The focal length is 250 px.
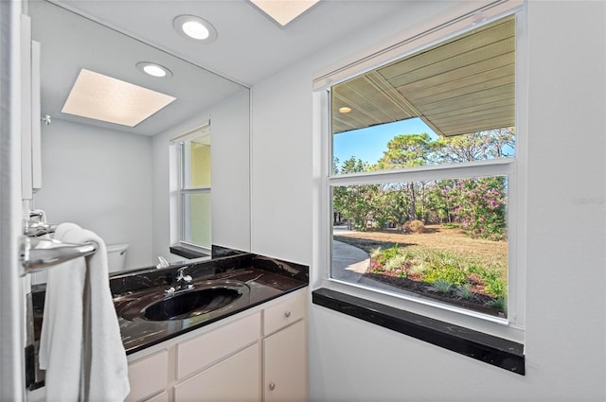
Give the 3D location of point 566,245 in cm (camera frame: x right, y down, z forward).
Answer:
(92, 16, 89)

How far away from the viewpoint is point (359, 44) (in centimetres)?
143

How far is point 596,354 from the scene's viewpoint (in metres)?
0.85

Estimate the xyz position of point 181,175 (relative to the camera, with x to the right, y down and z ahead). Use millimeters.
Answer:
(-849, -178, 1771)

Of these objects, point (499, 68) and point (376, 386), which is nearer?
point (499, 68)

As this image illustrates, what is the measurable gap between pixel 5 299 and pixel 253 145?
6.10 feet

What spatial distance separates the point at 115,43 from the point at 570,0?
6.66 feet

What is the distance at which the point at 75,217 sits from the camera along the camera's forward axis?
129cm

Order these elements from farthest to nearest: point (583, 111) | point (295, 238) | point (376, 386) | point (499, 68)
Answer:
point (295, 238), point (376, 386), point (499, 68), point (583, 111)

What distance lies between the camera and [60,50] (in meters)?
1.26

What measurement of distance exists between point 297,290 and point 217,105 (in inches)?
57.8

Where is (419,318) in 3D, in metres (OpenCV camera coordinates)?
(0.58, 0.59, 1.27)

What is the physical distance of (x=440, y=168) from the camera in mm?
1230

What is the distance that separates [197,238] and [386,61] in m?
1.66

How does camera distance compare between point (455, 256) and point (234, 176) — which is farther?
point (234, 176)

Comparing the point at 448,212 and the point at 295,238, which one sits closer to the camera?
the point at 448,212

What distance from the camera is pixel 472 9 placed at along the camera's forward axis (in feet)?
3.46

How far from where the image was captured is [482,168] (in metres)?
1.13

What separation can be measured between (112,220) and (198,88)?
1.04 m

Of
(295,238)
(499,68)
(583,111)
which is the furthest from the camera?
(295,238)

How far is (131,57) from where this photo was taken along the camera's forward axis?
146cm

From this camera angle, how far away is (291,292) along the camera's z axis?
5.09ft

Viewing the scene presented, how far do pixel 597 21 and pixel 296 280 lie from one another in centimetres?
175
